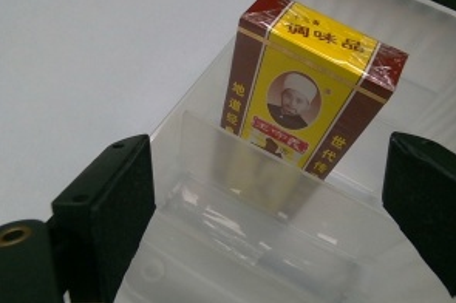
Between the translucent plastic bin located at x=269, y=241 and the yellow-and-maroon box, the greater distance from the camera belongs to the translucent plastic bin.
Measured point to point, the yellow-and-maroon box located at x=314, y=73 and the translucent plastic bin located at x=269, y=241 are 5 inches apart.
